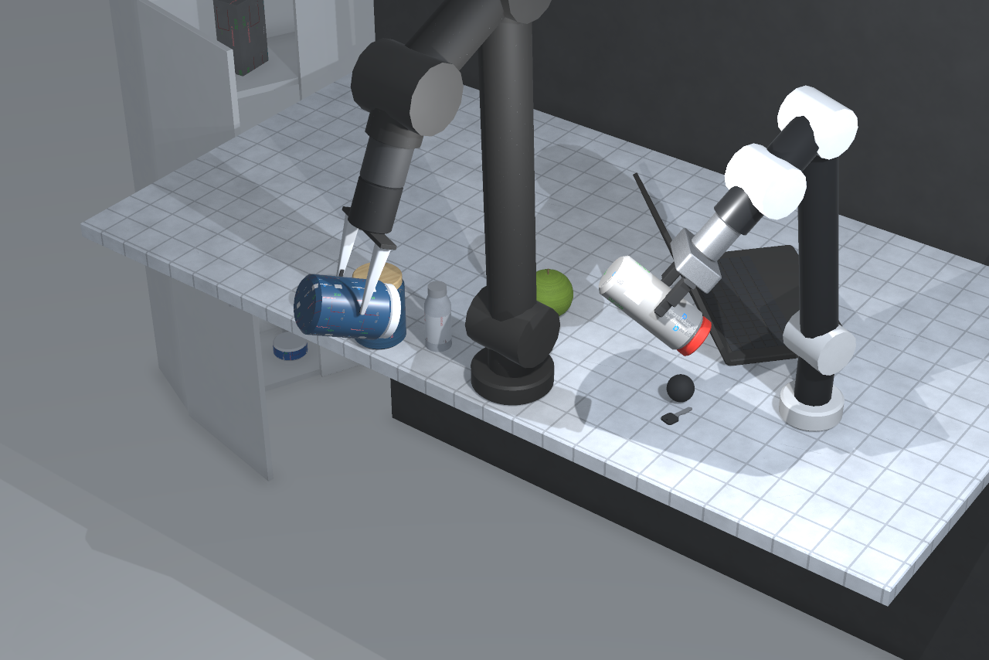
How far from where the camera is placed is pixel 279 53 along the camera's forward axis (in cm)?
403.5

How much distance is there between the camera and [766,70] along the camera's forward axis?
3137 mm

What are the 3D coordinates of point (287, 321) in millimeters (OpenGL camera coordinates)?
(-338, 15, -2931)

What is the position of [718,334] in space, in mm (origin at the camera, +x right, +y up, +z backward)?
(347, -7, -2780)

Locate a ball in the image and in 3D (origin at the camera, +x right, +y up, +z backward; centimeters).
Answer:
(680, 388), at (28.1, -8.8, -270.7)

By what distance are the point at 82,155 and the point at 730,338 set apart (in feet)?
9.75

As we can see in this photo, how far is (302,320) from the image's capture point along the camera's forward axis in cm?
237.3

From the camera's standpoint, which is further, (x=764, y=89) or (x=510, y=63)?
(x=764, y=89)

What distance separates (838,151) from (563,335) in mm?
652

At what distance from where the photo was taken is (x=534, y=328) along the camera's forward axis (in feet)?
8.75

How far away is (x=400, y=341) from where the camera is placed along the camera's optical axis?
112.42 inches

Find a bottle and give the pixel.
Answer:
[437, 318]

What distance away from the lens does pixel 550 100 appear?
347.9cm

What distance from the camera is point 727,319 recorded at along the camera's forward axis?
2.90 meters

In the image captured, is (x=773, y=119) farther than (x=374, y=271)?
Yes

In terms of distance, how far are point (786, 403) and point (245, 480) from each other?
1731 mm

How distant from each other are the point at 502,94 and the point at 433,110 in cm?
19.4

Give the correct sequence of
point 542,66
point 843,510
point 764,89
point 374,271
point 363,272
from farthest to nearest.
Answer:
point 542,66 → point 764,89 → point 363,272 → point 843,510 → point 374,271

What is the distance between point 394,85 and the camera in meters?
2.25
